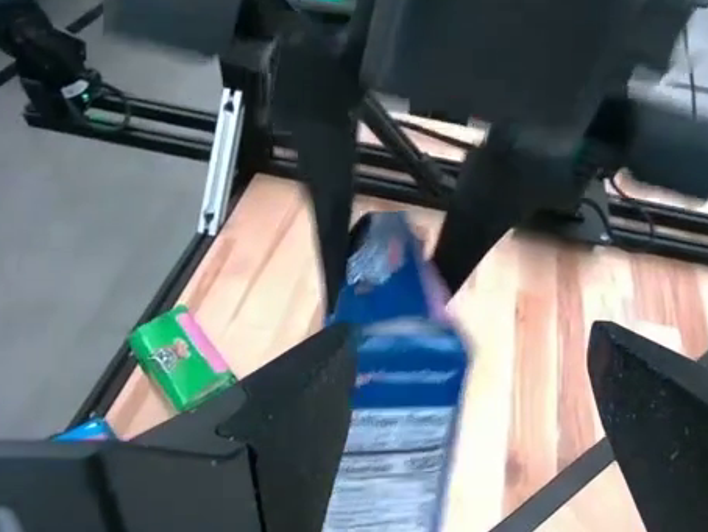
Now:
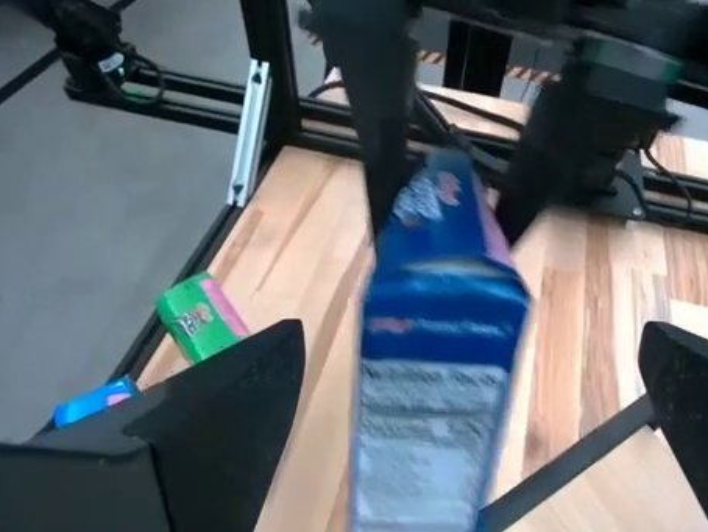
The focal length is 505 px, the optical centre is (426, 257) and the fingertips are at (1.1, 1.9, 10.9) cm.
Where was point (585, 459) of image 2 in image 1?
[572, 487]
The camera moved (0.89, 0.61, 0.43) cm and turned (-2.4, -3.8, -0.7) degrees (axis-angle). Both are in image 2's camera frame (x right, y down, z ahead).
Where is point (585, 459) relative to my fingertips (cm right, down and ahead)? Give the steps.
Match in image 1: (572, 487)
Lens distortion: small
Without the rotation = (572, 487) rotated by (2.4, 3.8, 0.7) degrees = (603, 468)
Shift in x = 603 - 585 = 18 px
Pixels from centre = 603 - 426 = 177 px
Depth = (focal length * move right - pixels from centre * move ahead) / shift = (505 * 0.89 - 177 * 0.43) / 18 = (449.45 - 76.11) / 18 = 373.34 / 18 = 20.7 cm
Right of the camera = (x - centre x) * depth / focal length = (585 - 426) * 20.7 / 505 = 6.5 cm
Down from the camera = (y - centre y) * depth / focal length = (459 - 257) * 20.7 / 505 = 8.3 cm
From the fingertips = (right, down, depth) - fingertips = (6.5, 8.3, 20.7) - (1.1, 1.9, 10.9) = (5.4, 6.4, 9.8) cm
Would closing now pinch that exact spot? no
